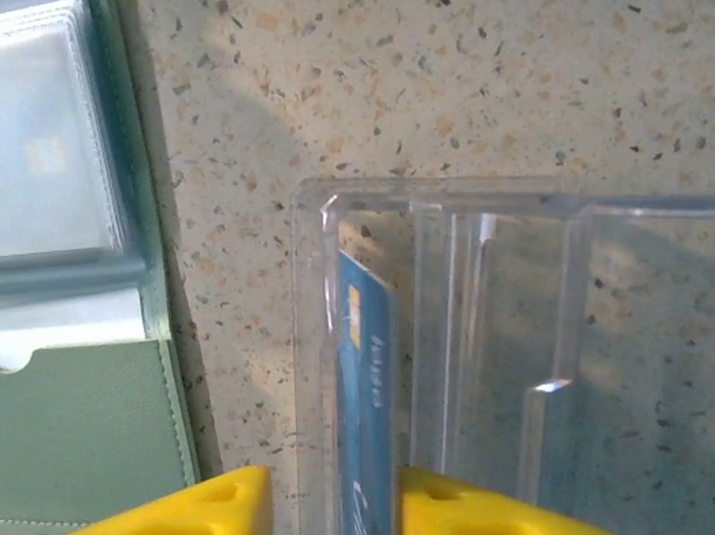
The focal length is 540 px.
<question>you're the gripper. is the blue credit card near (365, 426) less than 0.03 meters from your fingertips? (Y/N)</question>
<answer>Y</answer>
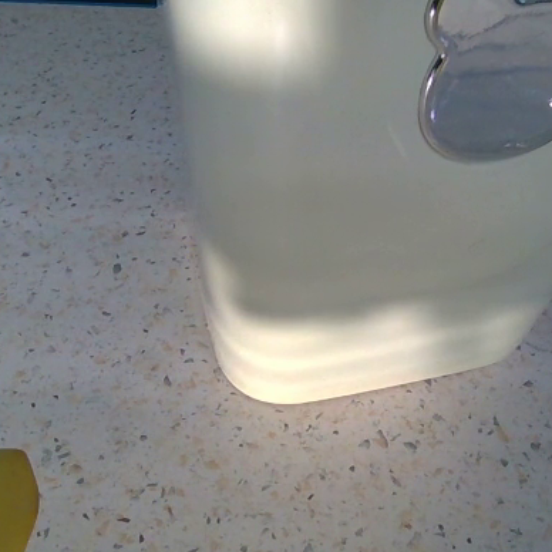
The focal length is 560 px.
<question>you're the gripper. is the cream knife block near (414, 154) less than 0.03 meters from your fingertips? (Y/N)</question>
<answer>N</answer>
